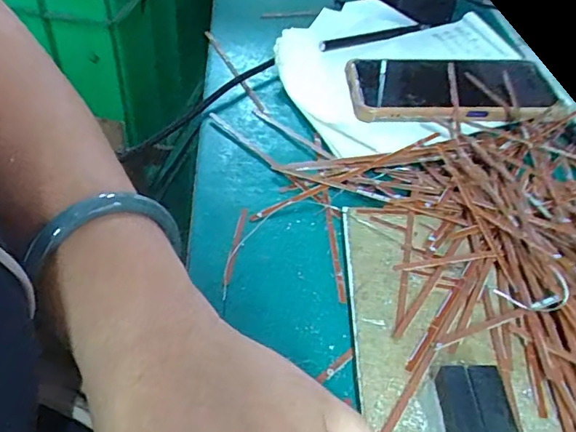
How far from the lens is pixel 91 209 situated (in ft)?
0.734

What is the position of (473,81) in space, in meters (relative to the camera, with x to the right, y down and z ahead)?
(0.148, -0.107, 0.415)

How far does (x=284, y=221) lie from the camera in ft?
1.071

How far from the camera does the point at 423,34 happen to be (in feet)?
1.599

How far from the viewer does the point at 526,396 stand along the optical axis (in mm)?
242

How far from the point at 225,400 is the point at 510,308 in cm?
16.3

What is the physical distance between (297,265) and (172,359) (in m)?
0.121

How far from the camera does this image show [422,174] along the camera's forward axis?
352mm

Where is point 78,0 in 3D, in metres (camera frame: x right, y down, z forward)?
(-0.261, -0.269, 0.650)

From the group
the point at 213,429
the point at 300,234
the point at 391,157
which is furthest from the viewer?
the point at 391,157

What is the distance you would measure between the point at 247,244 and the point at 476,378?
0.146 m

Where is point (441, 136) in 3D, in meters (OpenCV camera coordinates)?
(0.109, -0.056, 0.370)

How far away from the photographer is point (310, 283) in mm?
294

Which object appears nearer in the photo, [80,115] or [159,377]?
[159,377]

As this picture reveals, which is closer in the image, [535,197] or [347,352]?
[347,352]

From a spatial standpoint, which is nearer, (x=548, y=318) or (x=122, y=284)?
(x=122, y=284)

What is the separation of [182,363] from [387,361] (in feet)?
0.344

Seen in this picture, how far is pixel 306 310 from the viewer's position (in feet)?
0.924

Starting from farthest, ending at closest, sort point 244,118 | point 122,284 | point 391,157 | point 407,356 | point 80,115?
1. point 244,118
2. point 391,157
3. point 80,115
4. point 407,356
5. point 122,284

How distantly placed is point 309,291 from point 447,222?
95 millimetres

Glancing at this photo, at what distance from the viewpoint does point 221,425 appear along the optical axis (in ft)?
0.582

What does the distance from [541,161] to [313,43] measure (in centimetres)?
22.4

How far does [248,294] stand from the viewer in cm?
28.6
